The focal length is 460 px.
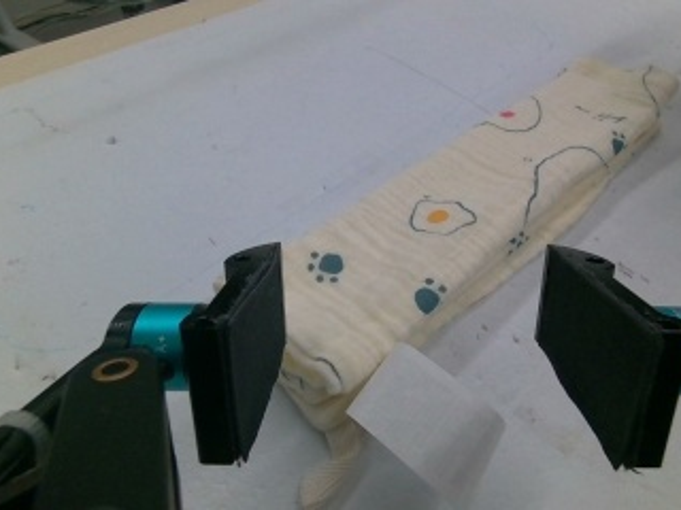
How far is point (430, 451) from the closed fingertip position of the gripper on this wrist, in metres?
0.057

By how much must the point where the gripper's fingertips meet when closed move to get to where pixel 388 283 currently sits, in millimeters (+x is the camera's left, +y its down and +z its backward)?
(-2, 4, -67)

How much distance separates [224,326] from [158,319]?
0.017 m

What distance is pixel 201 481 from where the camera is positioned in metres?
0.159

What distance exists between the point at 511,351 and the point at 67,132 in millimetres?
269

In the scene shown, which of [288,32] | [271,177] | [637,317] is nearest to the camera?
[637,317]

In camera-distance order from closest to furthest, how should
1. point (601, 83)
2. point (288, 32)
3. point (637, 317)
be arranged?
point (637, 317) < point (601, 83) < point (288, 32)

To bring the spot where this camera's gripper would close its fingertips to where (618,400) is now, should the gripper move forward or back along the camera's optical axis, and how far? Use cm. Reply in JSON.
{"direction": "back", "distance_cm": 3.9}

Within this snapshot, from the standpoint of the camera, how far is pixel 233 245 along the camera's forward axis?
0.734 ft

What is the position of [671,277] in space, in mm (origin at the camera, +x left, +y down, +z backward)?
(-163, 11, -216)

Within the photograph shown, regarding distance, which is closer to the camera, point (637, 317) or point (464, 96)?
point (637, 317)

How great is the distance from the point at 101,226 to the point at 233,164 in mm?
74

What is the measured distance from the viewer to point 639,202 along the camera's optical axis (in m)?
0.248

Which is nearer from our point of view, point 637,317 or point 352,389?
point 637,317

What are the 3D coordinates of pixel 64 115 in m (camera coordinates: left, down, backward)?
(0.164, -0.083, -0.285)

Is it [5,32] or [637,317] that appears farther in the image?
[5,32]

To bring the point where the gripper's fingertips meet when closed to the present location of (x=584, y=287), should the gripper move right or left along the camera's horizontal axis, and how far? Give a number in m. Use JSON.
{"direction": "right", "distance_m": 0.030}

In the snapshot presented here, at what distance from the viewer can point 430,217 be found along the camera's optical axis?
0.205 m

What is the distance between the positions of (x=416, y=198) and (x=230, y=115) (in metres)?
0.140

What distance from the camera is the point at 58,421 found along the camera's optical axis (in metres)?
0.059

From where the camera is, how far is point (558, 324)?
0.310ft

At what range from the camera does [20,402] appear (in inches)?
6.92

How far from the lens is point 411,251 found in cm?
19.1

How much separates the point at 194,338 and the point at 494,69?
1.087 feet

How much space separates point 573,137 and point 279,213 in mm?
163

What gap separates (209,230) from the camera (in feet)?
0.755

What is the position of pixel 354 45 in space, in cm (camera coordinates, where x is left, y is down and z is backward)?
(-1.1, -15.8, -34.8)
